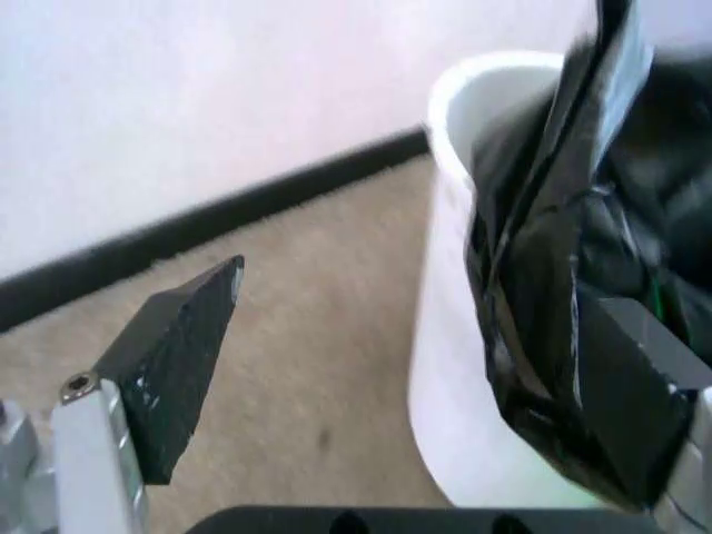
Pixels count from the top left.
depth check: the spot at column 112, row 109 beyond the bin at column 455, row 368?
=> Yes
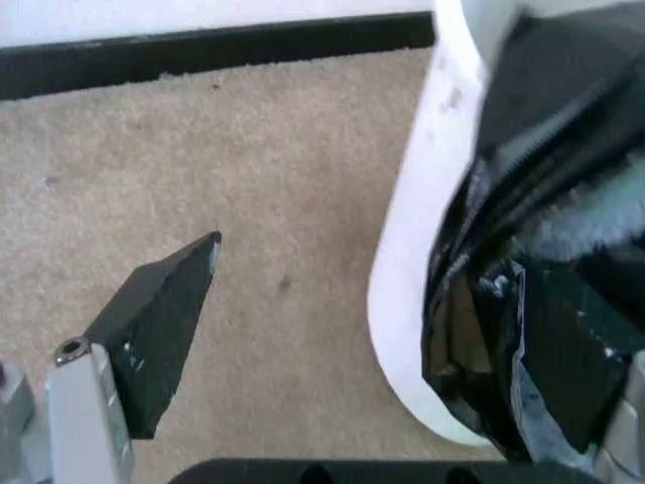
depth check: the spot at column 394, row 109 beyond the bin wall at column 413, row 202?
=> Yes
